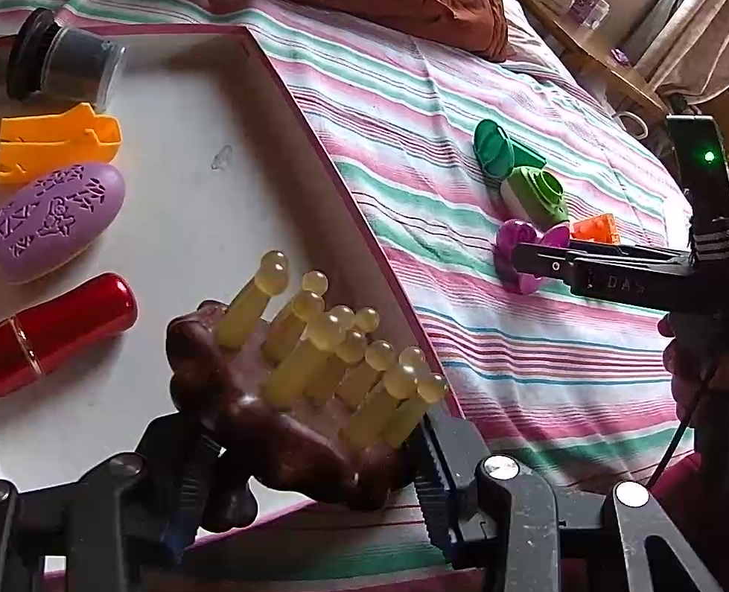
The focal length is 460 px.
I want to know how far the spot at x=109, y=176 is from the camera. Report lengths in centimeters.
The depth is 17.6cm.
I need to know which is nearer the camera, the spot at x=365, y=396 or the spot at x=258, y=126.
The spot at x=365, y=396 is closest.
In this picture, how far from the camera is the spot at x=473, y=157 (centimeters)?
I'd estimate 38.7cm.
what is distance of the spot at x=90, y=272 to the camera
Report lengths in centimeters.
It's 17.7cm away.
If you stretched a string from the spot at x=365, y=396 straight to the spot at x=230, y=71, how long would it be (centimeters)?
27.7cm
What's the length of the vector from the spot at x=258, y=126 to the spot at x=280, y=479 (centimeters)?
The distance is about 24.2cm.
